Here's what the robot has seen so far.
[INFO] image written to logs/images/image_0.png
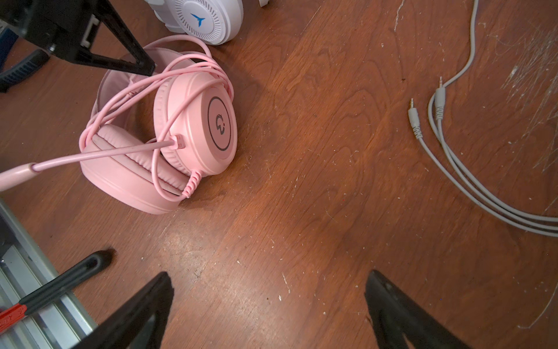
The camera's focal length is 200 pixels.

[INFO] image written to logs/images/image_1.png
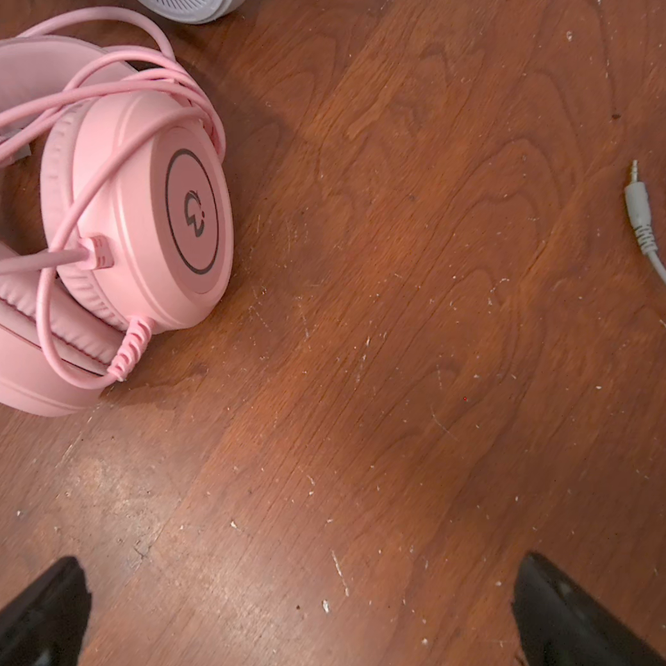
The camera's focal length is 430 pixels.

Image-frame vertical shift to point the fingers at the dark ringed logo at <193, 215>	up
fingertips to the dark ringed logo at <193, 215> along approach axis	140 mm
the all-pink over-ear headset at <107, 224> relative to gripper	left: 67 mm, up: 49 mm and forward: 97 mm
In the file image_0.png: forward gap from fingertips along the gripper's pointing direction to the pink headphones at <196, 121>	105 mm
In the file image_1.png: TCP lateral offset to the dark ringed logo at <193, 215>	left: 45 mm
